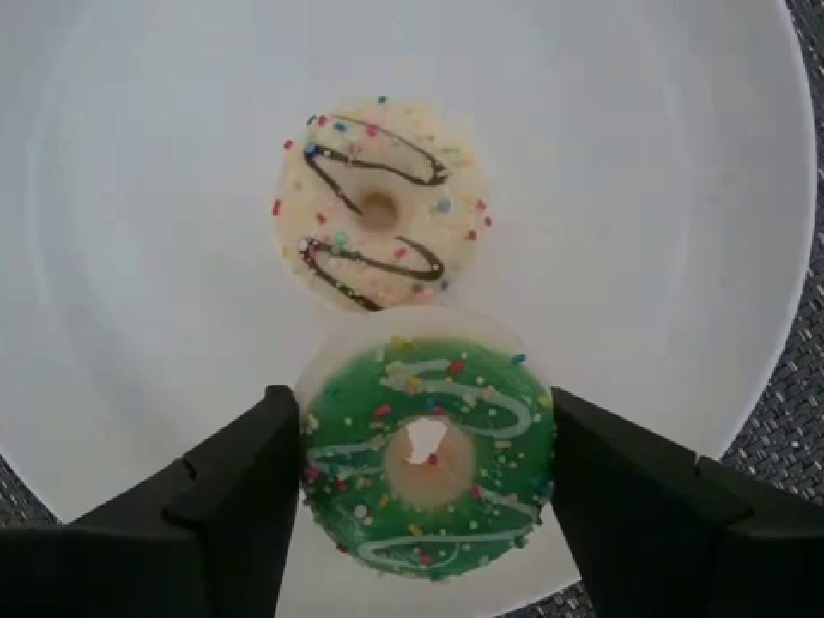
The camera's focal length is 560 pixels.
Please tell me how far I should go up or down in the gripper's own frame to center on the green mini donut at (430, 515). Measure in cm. Around 0.8 cm down, I think.
